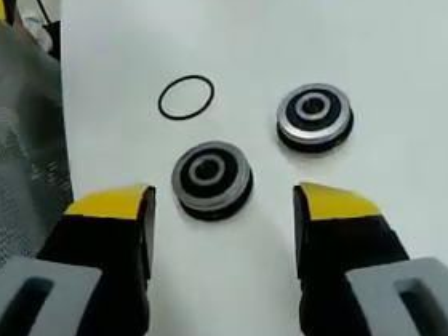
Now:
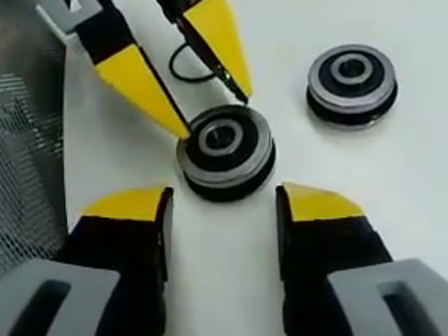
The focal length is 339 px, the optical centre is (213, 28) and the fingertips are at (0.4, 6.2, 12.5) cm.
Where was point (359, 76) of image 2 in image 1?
[319, 112]
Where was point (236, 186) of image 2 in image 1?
[221, 209]
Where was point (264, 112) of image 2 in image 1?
[242, 147]
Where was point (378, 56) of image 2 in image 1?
[336, 93]
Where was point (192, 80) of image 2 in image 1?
[179, 118]
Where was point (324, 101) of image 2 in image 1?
[290, 135]
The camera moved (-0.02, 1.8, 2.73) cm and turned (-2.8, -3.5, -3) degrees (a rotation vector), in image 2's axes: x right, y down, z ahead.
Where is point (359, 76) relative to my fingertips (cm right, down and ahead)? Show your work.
In image 1: (319, 112)
Lens distortion: too large to triangulate
Depth ~ 14.1 cm
Right of the camera ~ 6.5 cm
Down from the camera ~ 2.1 cm
Offset = (right, down, depth) - fingertips = (6.5, 2.1, 14.1) - (0.4, 6.2, 12.5) = (6.1, -4.1, 1.6) cm
Is that point where the fingertips would close? no
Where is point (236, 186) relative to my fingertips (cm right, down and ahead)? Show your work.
In image 1: (221, 209)
Lens distortion: too large to triangulate
Depth ~ 12.2 cm
Right of the camera ~ 0.9 cm
Down from the camera ~ 6.2 cm
Offset = (right, down, depth) - fingertips = (0.9, 6.2, 12.2) - (0.4, 6.2, 12.5) = (0.5, 0.0, -0.3) cm
Is that point where the fingertips would close? yes
